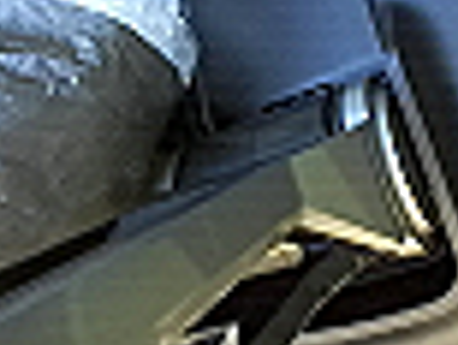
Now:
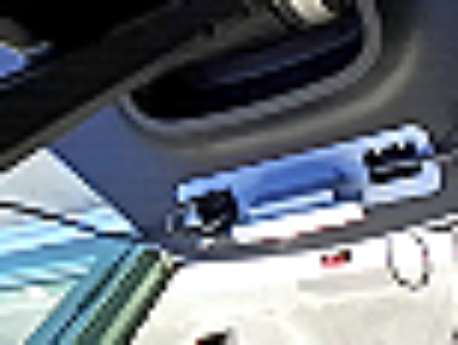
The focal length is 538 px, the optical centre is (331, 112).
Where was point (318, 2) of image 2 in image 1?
[415, 245]
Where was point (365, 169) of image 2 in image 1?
out of view
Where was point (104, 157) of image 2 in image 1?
out of view
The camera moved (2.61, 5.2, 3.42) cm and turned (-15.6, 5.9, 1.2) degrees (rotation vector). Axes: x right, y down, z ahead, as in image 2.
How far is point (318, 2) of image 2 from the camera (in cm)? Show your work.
In image 1: (415, 245)
Lens distortion: small
With the camera's turn undone = (415, 245) rotated by (15.6, -5.9, -1.2) degrees = (358, 94)
Shift in y = 94 - 2 = 92 px
Pixels from centre = 94 - 112 = -18 px
Depth = (focal length × move down - pixels from centre × move ahead) / shift = (538 × 5.2 - (-18) × 3.42) / 92 = (2797.6 - (-61.56)) / 92 = 2859.16 / 92 = 31.1 cm
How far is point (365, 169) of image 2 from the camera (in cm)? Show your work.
In image 1: out of view, so can't triangulate
Depth by eye ≈ 40.1 cm
